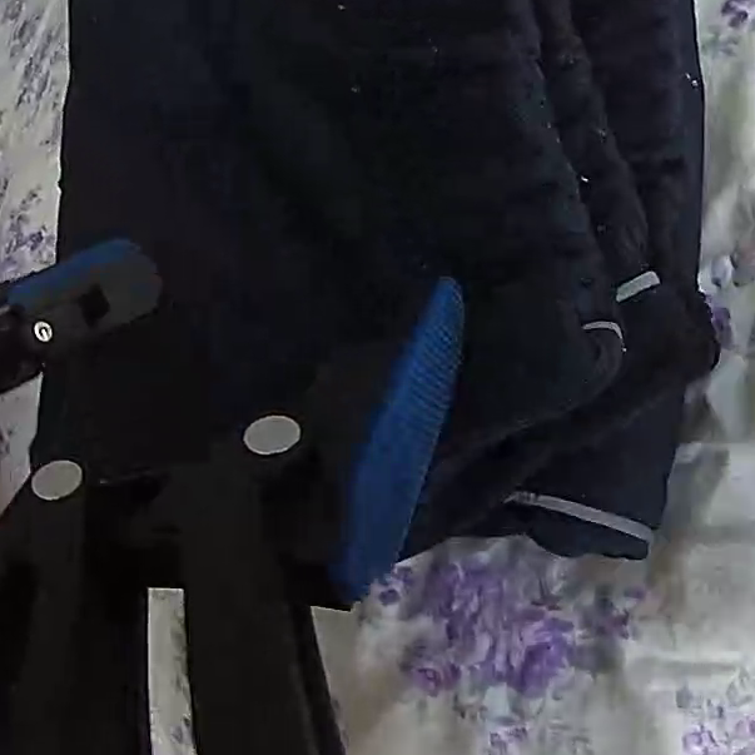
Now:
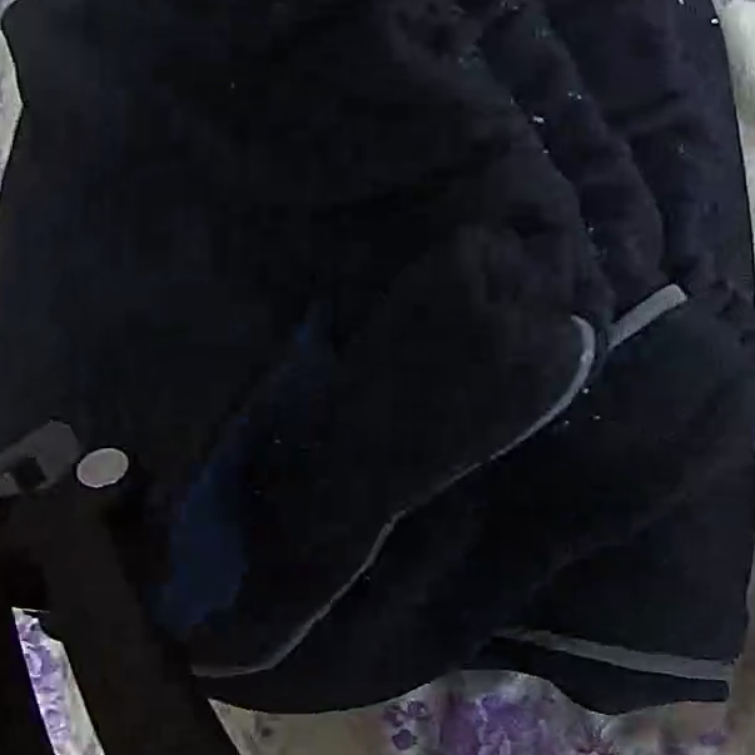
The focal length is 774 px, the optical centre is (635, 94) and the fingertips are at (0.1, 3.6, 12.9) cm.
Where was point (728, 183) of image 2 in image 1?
[692, 199]
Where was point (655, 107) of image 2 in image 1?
[653, 146]
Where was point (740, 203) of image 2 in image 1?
[697, 208]
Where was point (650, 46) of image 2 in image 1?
[659, 104]
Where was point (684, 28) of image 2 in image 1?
[684, 94]
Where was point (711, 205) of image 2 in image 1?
[680, 217]
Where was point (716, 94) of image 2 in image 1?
[694, 136]
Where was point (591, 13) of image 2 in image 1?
[621, 70]
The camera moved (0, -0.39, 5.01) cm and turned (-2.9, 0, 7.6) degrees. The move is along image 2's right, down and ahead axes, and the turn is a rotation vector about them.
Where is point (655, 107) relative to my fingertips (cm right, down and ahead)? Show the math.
Match in image 1: (653, 146)
Lens distortion: small
With the camera's turn undone = (653, 146) rotated by (2.9, 0, -7.6) degrees = (657, 104)
Parallax in y = 104 − 107 = -3 px, too small to triangulate
Depth ≈ 11.3 cm
Right of the camera = (x − centre x) × depth / focal length = (655 − 635) × 11.3 / 774 = 0.3 cm
Down from the camera = (y − centre y) × depth / focal length = (107 − 94) × 11.3 / 774 = 0.2 cm
Offset = (right, down, depth) − fingertips = (0.3, 0.2, 11.3) − (0.1, 3.6, 12.9) = (0.2, -3.4, -1.6) cm
Between the fingers? no
